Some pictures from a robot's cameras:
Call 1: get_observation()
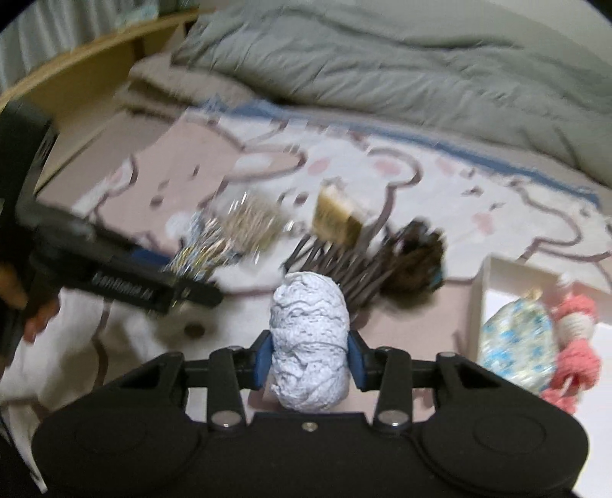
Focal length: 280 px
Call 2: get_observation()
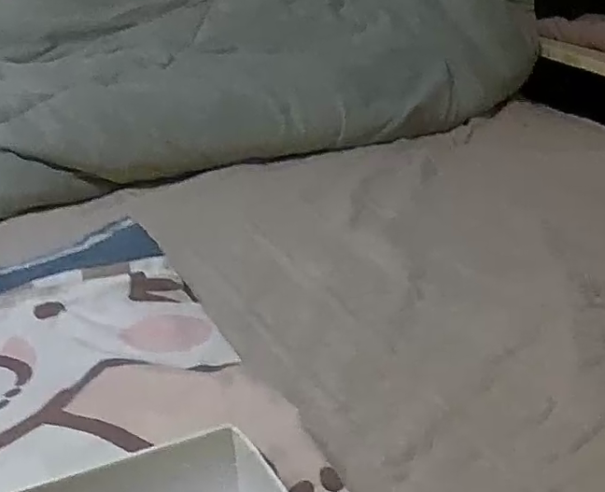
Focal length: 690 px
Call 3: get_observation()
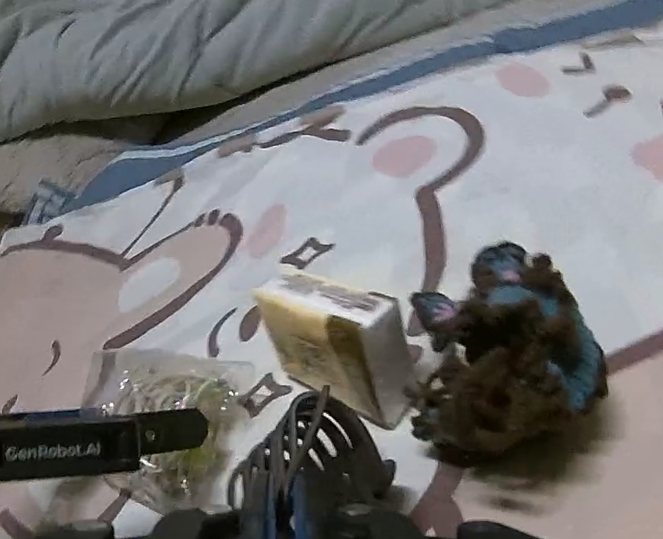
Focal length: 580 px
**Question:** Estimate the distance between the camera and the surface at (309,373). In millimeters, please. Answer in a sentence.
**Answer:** The range from the camera to the surface at (309,373) is 268 mm.

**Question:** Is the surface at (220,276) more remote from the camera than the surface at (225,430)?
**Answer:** Yes.

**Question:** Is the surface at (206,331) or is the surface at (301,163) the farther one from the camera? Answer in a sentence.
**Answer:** Between the surface at (206,331) and the surface at (301,163), the object deeper in the scene is the surface at (301,163).

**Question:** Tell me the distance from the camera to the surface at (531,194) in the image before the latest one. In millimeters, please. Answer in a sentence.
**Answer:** The surface at (531,194) in the image before the latest one lies at roughly 719 mm from the camera.

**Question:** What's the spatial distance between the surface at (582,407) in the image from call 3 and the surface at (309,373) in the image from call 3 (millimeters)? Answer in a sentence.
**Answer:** Taking depth into account, the surface at (582,407) in the image from call 3 and the surface at (309,373) in the image from call 3 are 132 mm apart.

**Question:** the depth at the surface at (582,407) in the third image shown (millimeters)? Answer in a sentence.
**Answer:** The surface at (582,407) in the third image shown sits 174 mm from the camera.

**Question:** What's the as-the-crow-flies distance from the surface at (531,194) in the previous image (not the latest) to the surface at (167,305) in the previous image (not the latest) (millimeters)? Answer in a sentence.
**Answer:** The estimated distance from the surface at (167,305) in the previous image (not the latest) to the surface at (531,194) in the previous image (not the latest) is 419 mm.

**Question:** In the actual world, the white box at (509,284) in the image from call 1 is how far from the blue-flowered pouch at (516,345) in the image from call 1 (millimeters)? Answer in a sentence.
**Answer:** Between the white box at (509,284) in the image from call 1 and the blue-flowered pouch at (516,345) in the image from call 1, the distance is 77 mm.

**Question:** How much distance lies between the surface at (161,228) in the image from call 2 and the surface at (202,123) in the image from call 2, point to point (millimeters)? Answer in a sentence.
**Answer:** distance from the surface at (161,228) in the image from call 2 to the surface at (202,123) in the image from call 2 is roughly 175 mm

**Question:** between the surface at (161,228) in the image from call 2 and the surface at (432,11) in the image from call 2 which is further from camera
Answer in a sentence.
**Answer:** Of the two, the surface at (161,228) in the image from call 2 and the surface at (432,11) in the image from call 2, the farther is the surface at (432,11) in the image from call 2.

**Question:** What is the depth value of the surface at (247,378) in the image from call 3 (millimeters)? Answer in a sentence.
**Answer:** The estimated depth of the surface at (247,378) in the image from call 3 from the camera is 310 mm.

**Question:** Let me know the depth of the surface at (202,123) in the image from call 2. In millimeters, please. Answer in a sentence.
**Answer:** From the lens, the surface at (202,123) in the image from call 2 is about 784 mm away.

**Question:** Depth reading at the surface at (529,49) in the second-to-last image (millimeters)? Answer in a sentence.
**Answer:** The image puts the surface at (529,49) in the second-to-last image at a depth of 971 mm.

